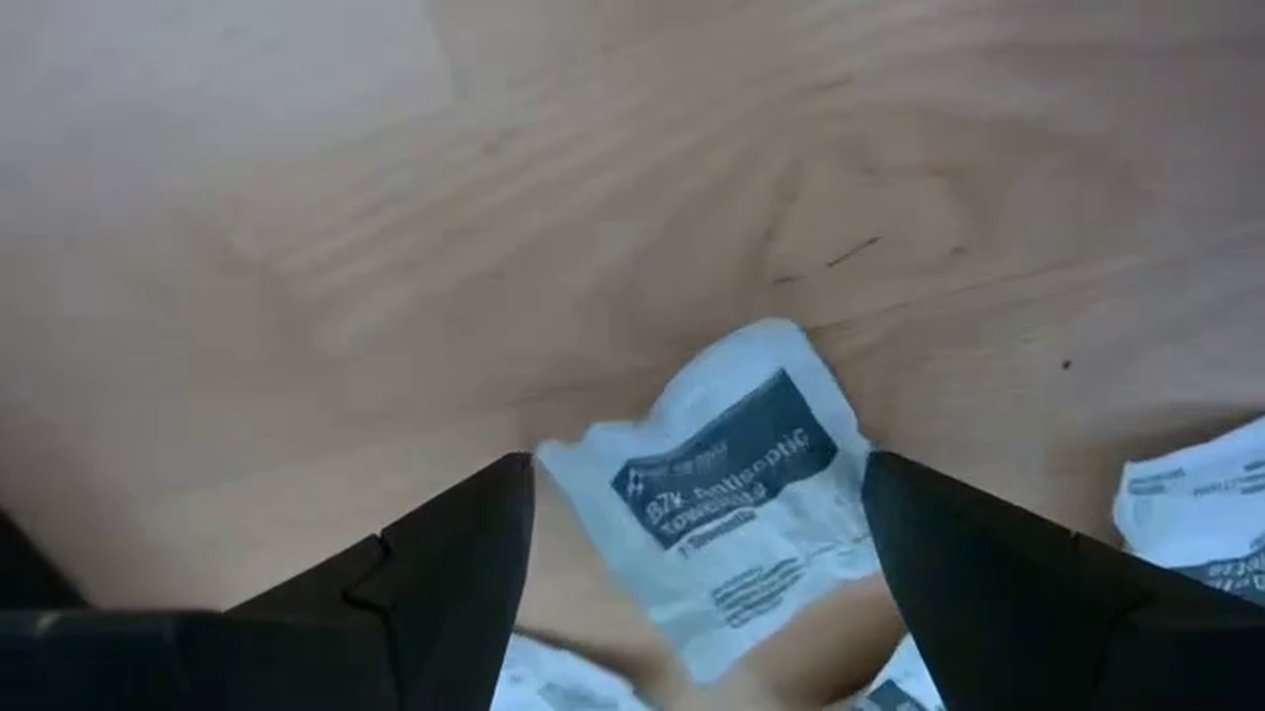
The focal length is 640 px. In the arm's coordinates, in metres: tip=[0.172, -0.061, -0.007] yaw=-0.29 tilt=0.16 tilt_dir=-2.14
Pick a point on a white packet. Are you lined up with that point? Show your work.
White packet: at (718, 492)
Spot straight below the gripper: (697, 473)
Error right in the picture ≈ 0.004 m
Error up in the picture ≈ 0.002 m
Picture right, in the arm's axes = (cos(yaw), sin(yaw)) = (cos(-0.29), sin(-0.29)) = (0.958, -0.286)
Picture up, in the arm's axes = (-sin(yaw), cos(yaw)) = (0.286, 0.958)
Move = error right * picture right + error up * picture up = 0.004 * (0.958, -0.286) + 0.002 * (0.286, 0.958) = (0.004, 0.001) m
Target = tip + move = (0.172, -0.061) + (0.004, 0.001) = (0.176, -0.060) m
Length of the move = sqrt(0.004^2 + 0.001^2) = 0.004 m
Lined up (within 0.02 m)? 0.004 < 0.02, so yes
